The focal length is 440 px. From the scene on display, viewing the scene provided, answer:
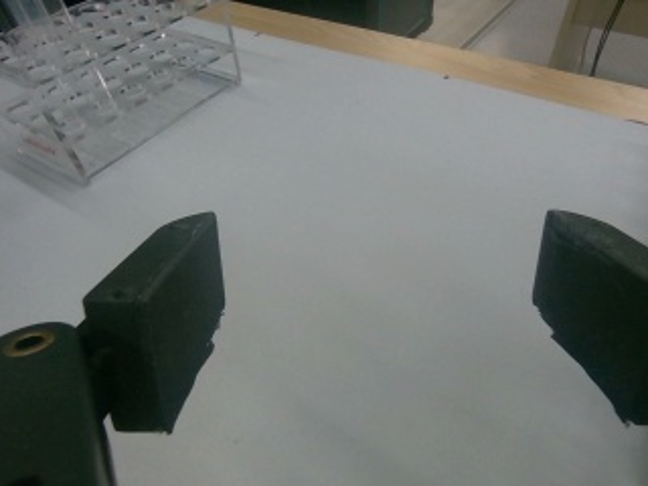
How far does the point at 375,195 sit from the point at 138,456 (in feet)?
0.59

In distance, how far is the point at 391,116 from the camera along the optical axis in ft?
1.07

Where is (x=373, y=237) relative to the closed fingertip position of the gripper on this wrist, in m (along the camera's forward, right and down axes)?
(0.133, 0.013, -0.009)

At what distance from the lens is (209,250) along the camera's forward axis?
0.310ft

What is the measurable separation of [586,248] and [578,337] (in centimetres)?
1.8

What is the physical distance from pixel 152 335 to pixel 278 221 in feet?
0.62

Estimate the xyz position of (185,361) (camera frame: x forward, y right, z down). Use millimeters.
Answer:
(83, -25, 22)

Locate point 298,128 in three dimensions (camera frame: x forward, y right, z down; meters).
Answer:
(0.323, -0.018, -0.084)

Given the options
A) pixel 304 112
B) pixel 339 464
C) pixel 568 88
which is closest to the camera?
pixel 339 464

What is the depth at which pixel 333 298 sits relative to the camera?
0.717 ft

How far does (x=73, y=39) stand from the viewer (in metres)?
0.28

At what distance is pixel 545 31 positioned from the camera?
200.4 cm

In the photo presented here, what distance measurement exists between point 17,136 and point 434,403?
0.32 metres

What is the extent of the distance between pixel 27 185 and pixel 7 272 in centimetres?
7.7

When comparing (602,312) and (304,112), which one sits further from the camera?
(304,112)

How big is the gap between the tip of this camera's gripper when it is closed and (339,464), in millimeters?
95

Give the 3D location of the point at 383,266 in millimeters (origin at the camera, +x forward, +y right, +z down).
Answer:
(230, 32, 12)

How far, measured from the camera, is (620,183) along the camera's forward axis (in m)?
0.26

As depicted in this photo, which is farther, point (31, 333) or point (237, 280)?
point (237, 280)

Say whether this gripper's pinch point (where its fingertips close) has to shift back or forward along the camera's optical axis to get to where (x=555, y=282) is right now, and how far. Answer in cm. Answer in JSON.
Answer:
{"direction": "back", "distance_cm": 2.2}

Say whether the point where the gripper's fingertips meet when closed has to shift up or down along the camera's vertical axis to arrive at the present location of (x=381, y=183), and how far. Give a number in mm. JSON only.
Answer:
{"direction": "up", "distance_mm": 44}

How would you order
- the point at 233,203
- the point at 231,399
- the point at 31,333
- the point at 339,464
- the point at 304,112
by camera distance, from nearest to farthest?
1. the point at 31,333
2. the point at 339,464
3. the point at 231,399
4. the point at 233,203
5. the point at 304,112

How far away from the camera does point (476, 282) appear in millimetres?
219

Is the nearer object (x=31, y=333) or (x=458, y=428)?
(x=31, y=333)

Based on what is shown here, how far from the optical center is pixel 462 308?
0.686 feet

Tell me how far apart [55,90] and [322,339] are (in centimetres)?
20.5

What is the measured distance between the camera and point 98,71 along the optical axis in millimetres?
274
